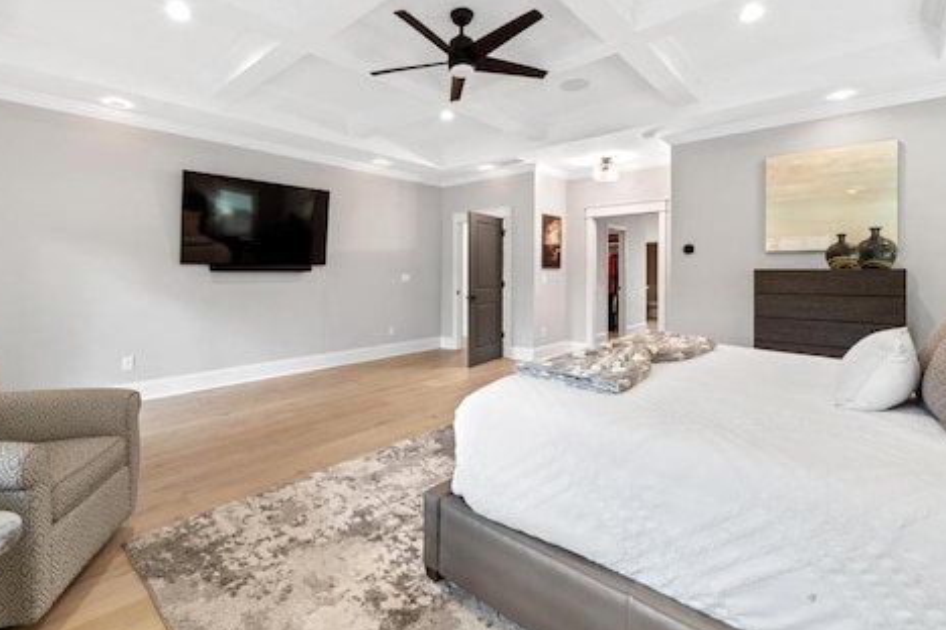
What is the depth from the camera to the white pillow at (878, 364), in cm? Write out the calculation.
Edge pixels: (838, 373), (921, 373)
Physical size across the view ≈ 26.8 cm
Apparent size = 921 - 838 = 83 px
Focal length ≈ 470 px
Depth = focal length × physical size / apparent size = 470 × 26.8 / 83 = 151.8 cm
